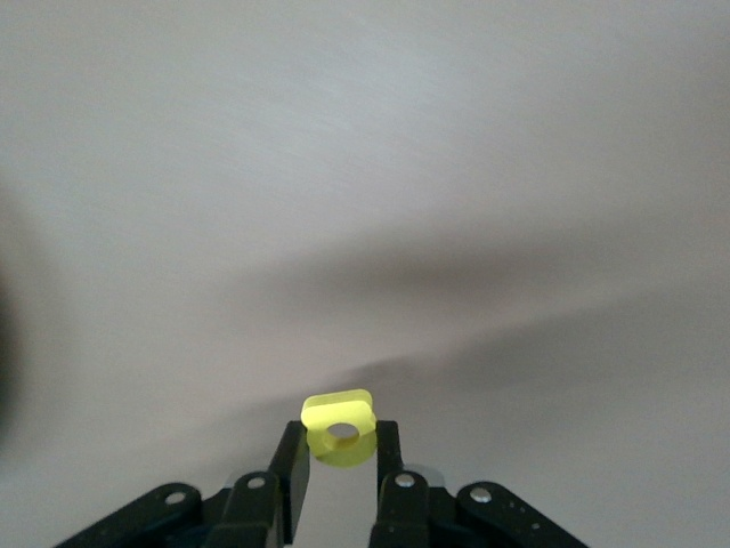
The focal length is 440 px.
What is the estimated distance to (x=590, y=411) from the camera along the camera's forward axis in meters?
0.206

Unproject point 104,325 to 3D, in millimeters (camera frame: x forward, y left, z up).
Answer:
(209, 126, -22)

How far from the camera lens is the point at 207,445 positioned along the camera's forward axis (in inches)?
8.59

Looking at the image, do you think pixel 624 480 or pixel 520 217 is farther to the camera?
pixel 624 480

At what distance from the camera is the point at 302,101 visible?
7.34 inches

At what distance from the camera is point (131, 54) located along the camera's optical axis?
186 millimetres

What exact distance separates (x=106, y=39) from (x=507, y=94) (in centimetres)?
17.0

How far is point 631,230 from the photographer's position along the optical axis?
7.48 inches

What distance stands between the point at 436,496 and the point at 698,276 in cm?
15.8

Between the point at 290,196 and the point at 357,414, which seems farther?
the point at 290,196

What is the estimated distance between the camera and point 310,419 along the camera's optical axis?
0.517 ft

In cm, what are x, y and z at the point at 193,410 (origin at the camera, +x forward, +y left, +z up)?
(21.5, 8.6, -6.4)

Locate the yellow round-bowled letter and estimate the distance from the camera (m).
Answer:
(339, 427), 0.172 m

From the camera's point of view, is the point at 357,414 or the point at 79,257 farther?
the point at 79,257

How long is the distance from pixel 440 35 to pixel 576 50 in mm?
55

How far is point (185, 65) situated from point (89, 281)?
0.107m

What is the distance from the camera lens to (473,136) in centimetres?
18.6

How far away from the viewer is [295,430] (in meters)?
0.151
